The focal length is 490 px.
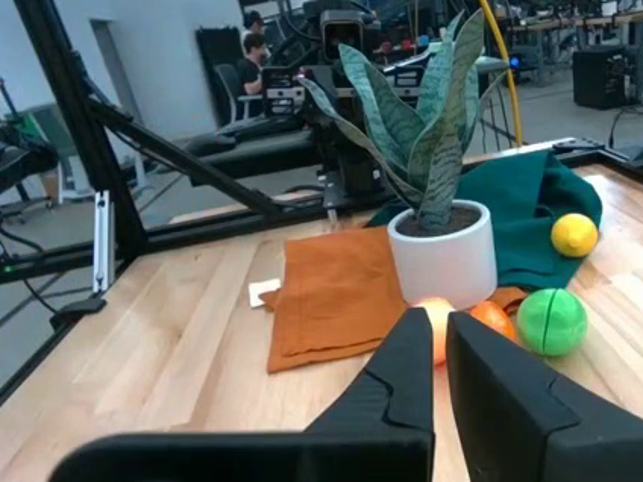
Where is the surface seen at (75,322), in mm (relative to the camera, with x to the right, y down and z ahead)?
(-290, 97, 620)

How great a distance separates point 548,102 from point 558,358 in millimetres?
5314

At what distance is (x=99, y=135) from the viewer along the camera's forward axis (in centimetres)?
72.8

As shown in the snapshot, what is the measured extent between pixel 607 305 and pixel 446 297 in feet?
0.446

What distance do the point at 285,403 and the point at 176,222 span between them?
1.923 feet

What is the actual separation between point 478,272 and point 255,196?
0.422 metres

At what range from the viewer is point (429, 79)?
1.392 feet

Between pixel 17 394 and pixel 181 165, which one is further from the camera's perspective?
pixel 181 165

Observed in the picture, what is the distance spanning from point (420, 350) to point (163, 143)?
2.315ft

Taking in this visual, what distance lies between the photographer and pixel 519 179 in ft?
1.916

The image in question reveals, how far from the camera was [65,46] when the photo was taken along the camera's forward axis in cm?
68.7

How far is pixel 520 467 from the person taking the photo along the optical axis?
6.0 centimetres

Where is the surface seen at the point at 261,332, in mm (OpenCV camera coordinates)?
(-56, 90, 488)

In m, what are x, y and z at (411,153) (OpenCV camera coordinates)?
(0.075, -0.071, 0.396)

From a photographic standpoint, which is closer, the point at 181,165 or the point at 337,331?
the point at 337,331

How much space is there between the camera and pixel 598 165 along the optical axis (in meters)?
0.700

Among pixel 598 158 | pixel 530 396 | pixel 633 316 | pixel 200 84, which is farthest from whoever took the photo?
pixel 200 84

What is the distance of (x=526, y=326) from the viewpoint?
1.121 ft

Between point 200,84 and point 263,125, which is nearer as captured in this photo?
point 263,125

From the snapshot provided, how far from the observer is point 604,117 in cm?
399.1

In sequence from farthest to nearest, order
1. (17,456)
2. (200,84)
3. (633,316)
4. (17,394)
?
(200,84), (17,394), (17,456), (633,316)

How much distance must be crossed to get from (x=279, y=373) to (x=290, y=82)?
331 mm

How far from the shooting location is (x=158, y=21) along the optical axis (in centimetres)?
525.2
